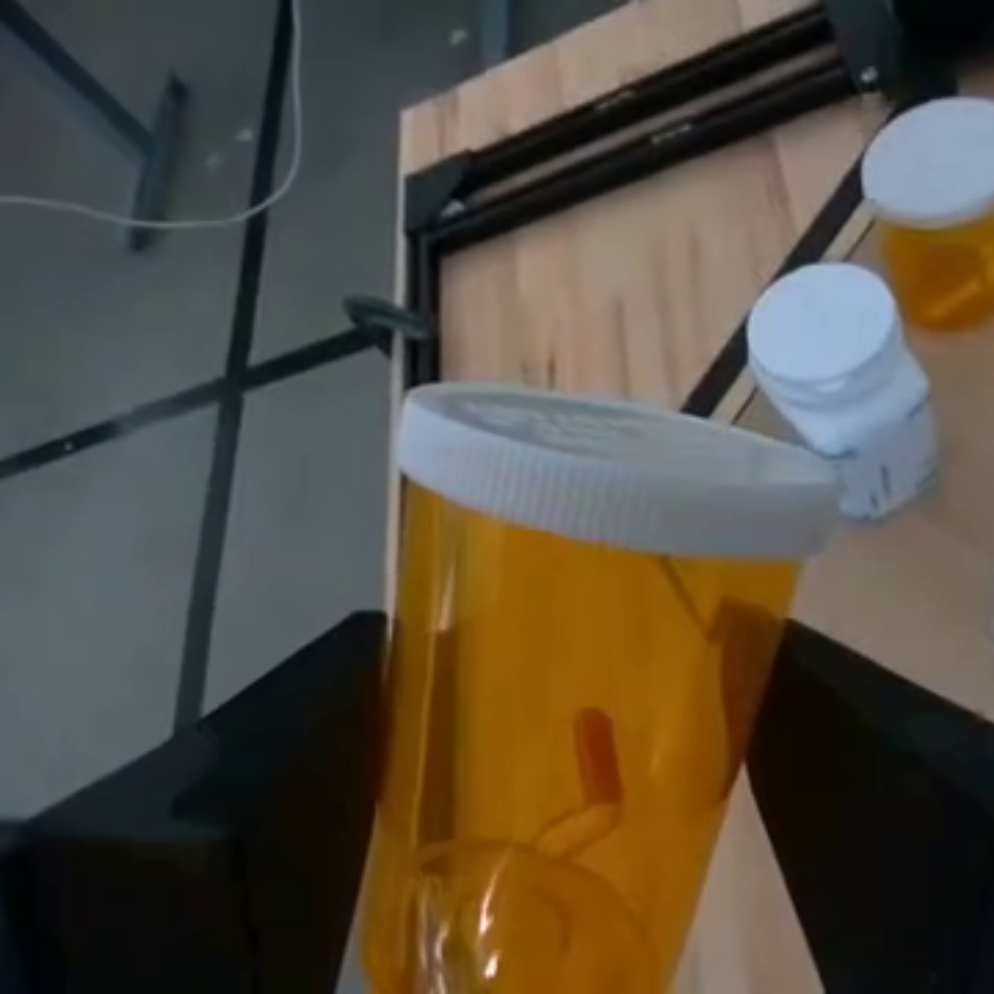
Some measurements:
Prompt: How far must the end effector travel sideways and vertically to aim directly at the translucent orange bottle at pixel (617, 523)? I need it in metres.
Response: right: 0.001, up: 0.028

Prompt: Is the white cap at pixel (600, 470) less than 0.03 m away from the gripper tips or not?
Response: No.

